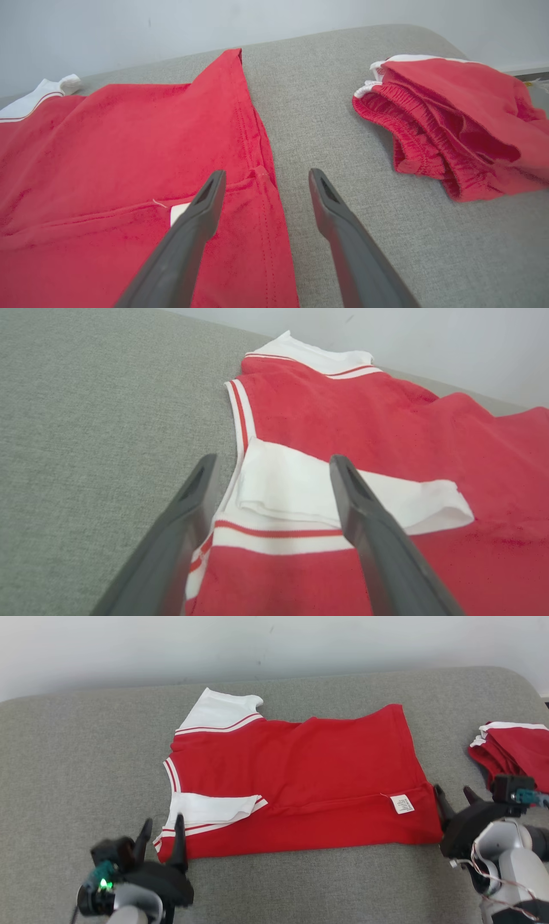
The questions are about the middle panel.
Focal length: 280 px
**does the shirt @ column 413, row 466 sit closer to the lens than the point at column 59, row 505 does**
No.

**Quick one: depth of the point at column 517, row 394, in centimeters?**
About 65.7 centimeters.

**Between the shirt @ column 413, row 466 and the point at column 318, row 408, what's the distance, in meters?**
Roughly 0.089 meters in a straight line.

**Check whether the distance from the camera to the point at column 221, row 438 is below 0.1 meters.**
No.

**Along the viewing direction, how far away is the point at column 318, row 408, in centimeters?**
Its depth is about 23.4 centimeters.

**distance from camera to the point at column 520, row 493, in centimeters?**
Around 24.4 centimeters.

